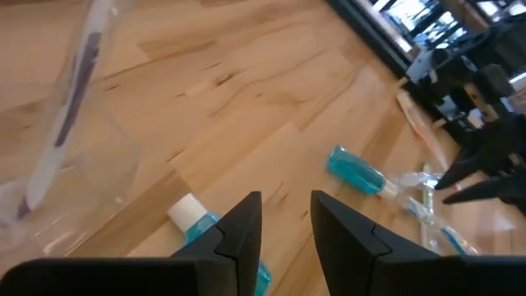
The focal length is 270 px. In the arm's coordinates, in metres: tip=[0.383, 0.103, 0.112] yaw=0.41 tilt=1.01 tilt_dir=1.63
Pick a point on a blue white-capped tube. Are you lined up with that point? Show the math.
Blue white-capped tube: at (193, 218)
Spot straight below the gripper: (201, 254)
Gap right in the image ~ -0.012 m
Gap up in the image ~ 0.022 m
Image right, in the arm's axes = (cos(yaw), sin(yaw)) = (cos(0.41), sin(0.41)) = (0.917, 0.399)
Image up, in the arm's axes = (-sin(yaw), cos(yaw)) = (-0.399, 0.917)
Move = gap right * image right + gap up * image up = -0.012 * (0.917, 0.399) + 0.022 * (-0.399, 0.917) = (-0.020, 0.015) m
New position = tip + move = (0.383, 0.103) + (-0.020, 0.015) = (0.363, 0.118) m
Length of the move = sqrt((-0.020)**2 + 0.015**2) = 0.025 m
Lined up (within 0.02 m)? 0.025 >= 0.02, so no
